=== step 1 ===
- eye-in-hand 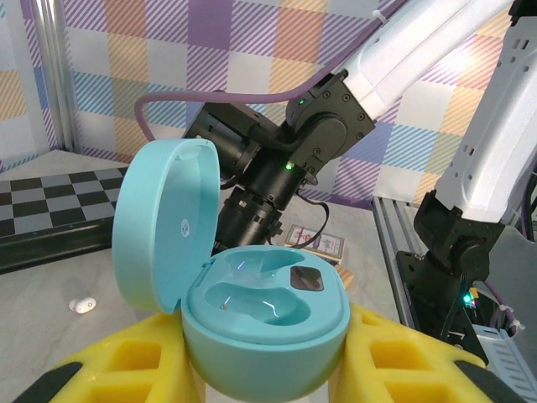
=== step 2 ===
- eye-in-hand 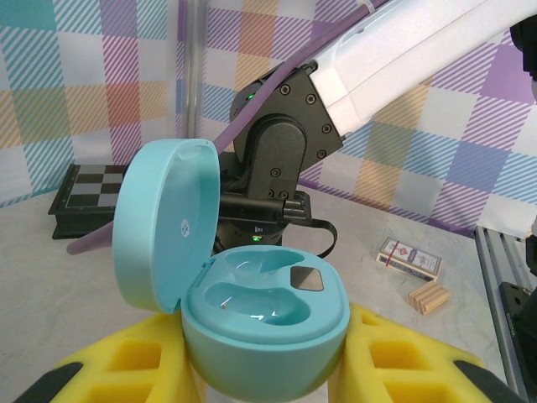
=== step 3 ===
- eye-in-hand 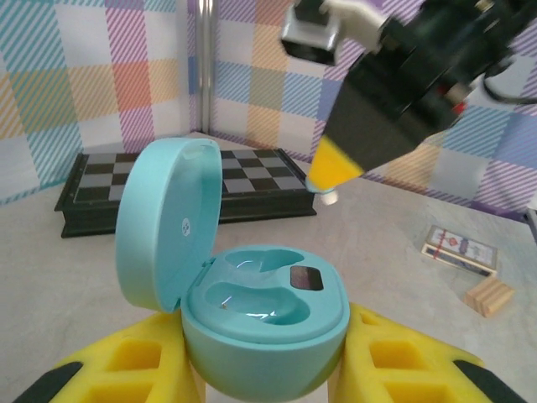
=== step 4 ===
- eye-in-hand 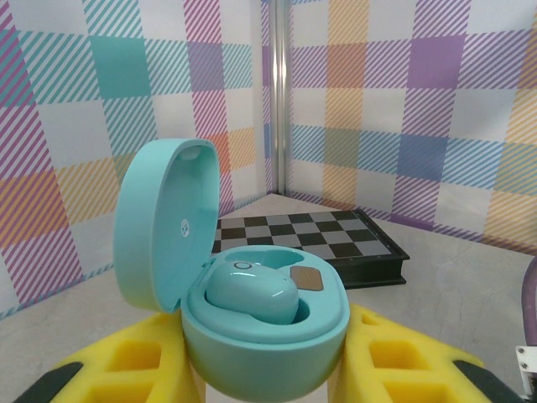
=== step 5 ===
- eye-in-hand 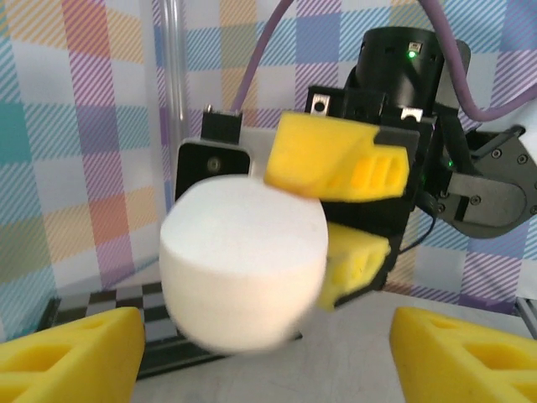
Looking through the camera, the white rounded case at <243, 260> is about 2.7 inches away.
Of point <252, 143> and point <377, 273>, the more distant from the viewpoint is point <252, 143>.
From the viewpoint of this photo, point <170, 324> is 17.9 inches away.
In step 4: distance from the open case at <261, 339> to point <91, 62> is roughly 21.0 inches
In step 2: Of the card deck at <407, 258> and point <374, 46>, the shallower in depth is point <374, 46>.
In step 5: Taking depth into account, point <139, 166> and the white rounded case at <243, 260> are 28.3 inches apart.
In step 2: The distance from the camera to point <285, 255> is 4.2 inches.
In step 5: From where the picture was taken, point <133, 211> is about 28.4 inches away.
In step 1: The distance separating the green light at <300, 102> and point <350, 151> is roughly 16.9 inches.
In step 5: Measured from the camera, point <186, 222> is 3.1 inches away.
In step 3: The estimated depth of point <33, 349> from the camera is 11.1 inches.
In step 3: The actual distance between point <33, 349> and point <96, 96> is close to 17.5 inches.
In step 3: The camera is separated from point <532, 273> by 17.4 inches.
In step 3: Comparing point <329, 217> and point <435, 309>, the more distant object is point <329, 217>.
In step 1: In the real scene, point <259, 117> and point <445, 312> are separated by 13.4 inches, point to point.
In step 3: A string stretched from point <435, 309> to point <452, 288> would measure 2.0 inches.
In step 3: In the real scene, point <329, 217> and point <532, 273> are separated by 11.1 inches, point to point.
